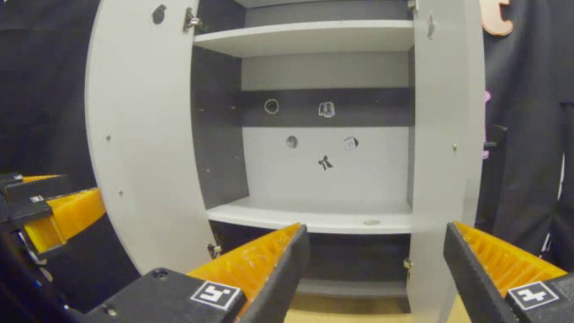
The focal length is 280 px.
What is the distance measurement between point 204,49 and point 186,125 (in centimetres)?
6.1

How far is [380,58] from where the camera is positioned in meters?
0.196

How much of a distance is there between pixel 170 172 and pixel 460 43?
0.531ft

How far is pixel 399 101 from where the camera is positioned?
201 mm

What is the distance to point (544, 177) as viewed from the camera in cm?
21.7

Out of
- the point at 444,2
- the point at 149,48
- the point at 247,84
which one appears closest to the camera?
the point at 444,2

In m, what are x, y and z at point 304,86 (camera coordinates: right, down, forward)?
(0.013, -0.073, 0.224)

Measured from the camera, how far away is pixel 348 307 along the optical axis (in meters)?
0.191

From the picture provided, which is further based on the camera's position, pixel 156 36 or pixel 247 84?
pixel 247 84

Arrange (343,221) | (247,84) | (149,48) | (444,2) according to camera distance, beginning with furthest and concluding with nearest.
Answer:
(247,84)
(343,221)
(149,48)
(444,2)

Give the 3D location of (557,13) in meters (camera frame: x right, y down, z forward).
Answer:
(0.309, -0.199, 0.147)

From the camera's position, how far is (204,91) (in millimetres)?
184

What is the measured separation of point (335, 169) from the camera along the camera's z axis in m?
0.235

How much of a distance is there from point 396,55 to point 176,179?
0.196 meters

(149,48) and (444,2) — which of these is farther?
(149,48)

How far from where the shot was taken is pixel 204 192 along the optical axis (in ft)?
0.628

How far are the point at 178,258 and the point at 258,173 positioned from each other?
0.419ft

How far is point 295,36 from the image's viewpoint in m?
0.146

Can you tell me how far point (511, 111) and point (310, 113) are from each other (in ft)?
0.746

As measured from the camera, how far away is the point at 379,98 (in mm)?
206

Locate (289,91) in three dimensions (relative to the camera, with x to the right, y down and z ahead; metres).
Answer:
(0.001, -0.069, 0.230)

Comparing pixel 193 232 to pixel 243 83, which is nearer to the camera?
pixel 193 232

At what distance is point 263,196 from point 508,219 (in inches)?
11.69
